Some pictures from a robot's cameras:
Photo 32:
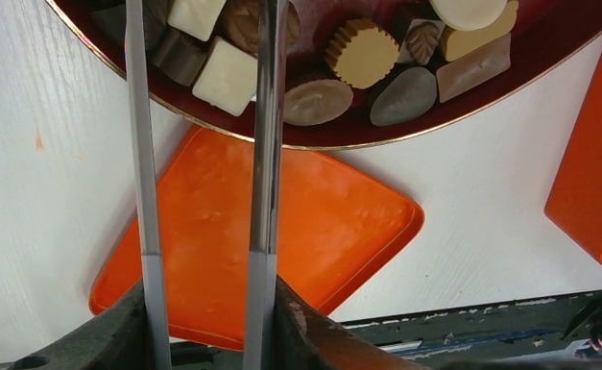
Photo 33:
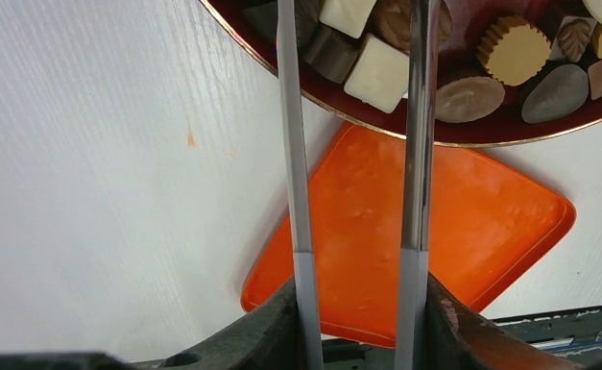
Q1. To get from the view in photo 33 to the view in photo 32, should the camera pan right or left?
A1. Right

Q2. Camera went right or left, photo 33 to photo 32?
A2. Right

